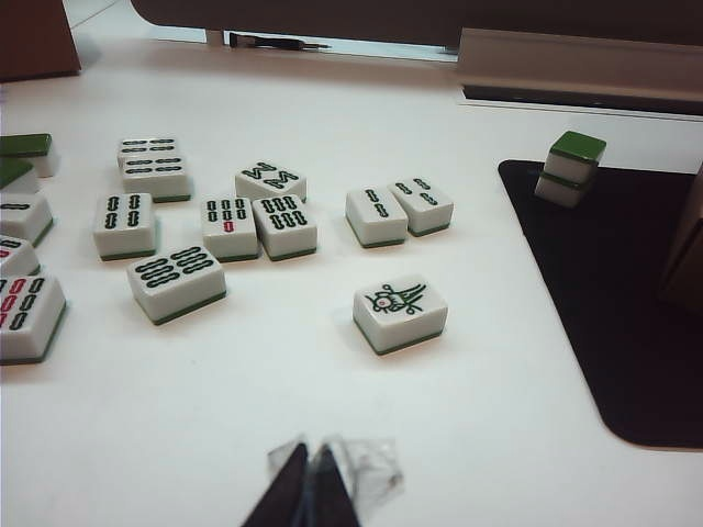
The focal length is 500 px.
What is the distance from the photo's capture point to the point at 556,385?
26.0cm

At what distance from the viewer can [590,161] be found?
1.213ft

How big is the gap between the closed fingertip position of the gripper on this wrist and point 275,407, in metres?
0.149

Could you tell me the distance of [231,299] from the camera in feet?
0.964

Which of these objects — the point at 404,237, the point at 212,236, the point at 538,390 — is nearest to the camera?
the point at 538,390

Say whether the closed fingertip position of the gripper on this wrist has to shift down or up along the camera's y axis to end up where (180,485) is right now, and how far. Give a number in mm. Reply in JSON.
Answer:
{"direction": "down", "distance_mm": 53}

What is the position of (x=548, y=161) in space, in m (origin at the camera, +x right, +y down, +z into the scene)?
(0.145, -0.080, 0.388)

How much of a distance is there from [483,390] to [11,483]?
212mm

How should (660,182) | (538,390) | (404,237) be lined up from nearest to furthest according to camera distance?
(538,390)
(404,237)
(660,182)

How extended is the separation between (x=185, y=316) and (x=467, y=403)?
0.160 meters

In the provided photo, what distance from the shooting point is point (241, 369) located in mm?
254

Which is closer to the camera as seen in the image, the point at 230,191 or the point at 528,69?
the point at 230,191

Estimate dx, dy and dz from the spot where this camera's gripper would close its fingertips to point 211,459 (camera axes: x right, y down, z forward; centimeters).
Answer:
(-5.5, 4.6, 12.0)

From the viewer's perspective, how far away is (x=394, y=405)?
244 mm

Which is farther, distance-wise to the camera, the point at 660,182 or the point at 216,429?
the point at 660,182

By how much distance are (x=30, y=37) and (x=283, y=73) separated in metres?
0.267

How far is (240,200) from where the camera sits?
0.338 m

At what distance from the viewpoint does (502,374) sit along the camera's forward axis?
0.864 feet

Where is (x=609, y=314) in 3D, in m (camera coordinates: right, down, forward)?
(0.150, 0.030, 0.303)

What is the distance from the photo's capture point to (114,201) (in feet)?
1.072

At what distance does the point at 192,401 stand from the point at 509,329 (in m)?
0.176

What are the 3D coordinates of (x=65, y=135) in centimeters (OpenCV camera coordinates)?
(-26.1, -11.4, 44.2)

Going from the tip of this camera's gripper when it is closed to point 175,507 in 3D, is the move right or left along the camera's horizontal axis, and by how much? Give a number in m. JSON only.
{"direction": "left", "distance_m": 0.064}

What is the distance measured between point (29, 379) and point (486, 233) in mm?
292

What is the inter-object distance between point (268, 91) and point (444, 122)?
0.199m

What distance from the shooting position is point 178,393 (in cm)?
24.0

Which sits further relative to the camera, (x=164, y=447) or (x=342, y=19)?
(x=342, y=19)
